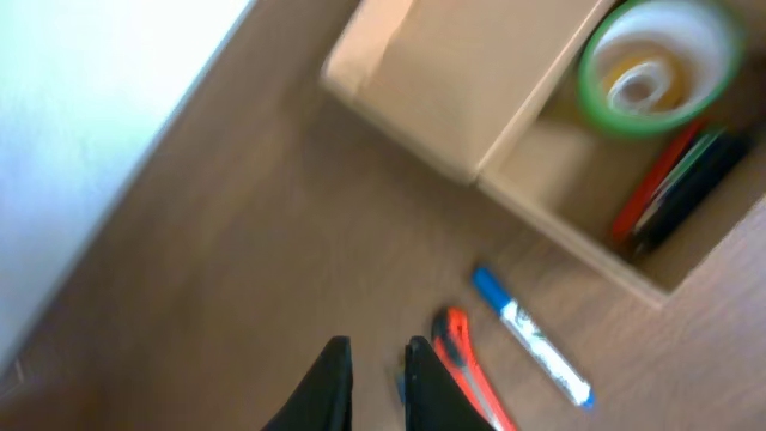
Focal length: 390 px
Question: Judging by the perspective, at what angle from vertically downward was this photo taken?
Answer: 19°.

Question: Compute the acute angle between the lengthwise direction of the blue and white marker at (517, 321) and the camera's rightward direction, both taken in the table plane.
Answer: 48°.

